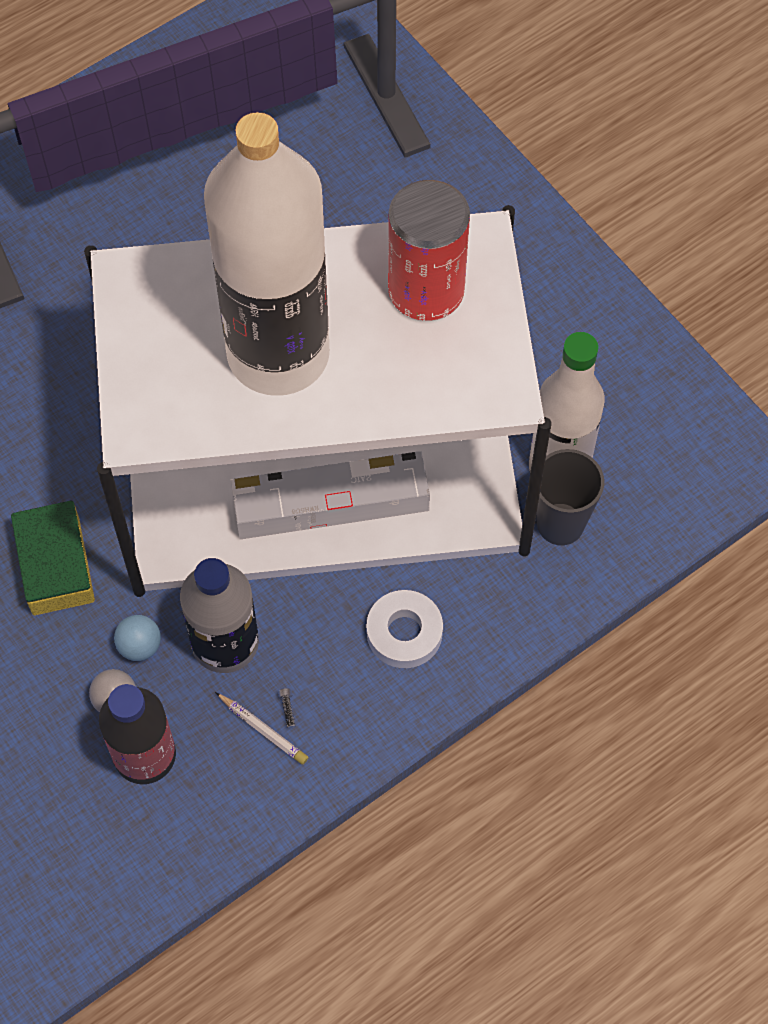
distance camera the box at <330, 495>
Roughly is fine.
about 1.8 meters
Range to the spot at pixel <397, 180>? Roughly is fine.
about 2.0 meters
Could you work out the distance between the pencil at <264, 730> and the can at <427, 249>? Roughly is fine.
about 0.5 meters
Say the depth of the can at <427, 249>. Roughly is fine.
about 1.6 meters
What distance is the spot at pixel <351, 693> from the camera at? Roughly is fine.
about 1.8 meters
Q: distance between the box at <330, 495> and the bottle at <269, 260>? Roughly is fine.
about 0.4 meters
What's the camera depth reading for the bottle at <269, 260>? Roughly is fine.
about 1.5 meters
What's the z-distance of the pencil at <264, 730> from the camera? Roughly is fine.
about 1.8 meters
